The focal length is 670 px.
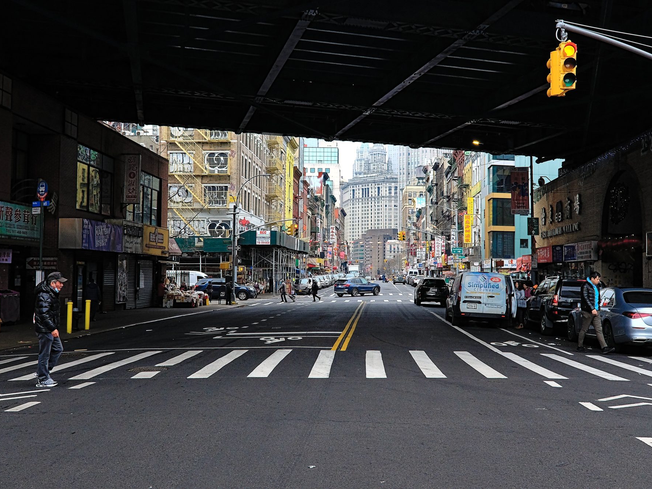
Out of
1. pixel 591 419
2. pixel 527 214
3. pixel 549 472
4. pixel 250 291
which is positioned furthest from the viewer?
pixel 250 291

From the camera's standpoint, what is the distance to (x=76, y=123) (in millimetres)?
29120

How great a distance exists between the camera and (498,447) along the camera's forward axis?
6.87 m

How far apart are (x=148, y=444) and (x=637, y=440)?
17.1ft

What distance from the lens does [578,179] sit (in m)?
37.4

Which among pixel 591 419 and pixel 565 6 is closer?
pixel 591 419

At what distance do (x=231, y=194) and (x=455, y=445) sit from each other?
57930mm

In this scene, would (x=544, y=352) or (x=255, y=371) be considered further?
(x=544, y=352)

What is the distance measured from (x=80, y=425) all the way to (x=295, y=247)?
70923 mm

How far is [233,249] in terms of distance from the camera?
45765 mm

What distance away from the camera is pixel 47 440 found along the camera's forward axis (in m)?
7.19

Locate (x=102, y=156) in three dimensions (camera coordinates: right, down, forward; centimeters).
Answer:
(-1076, -424, 3237)

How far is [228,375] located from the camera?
11.9m

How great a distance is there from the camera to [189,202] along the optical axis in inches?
2553

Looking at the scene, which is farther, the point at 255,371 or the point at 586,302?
the point at 586,302

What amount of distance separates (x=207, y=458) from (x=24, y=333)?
56.9 ft

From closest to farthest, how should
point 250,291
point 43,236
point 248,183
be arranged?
point 43,236 < point 250,291 < point 248,183

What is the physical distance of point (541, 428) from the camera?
25.5ft

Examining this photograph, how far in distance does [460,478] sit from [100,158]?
97.0 feet

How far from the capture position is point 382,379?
11459mm

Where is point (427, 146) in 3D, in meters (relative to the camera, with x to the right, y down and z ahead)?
(5.07, -4.91, 33.52)

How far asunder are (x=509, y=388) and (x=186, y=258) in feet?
194

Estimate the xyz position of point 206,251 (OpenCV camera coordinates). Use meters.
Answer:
(-11.03, 0.64, 61.78)
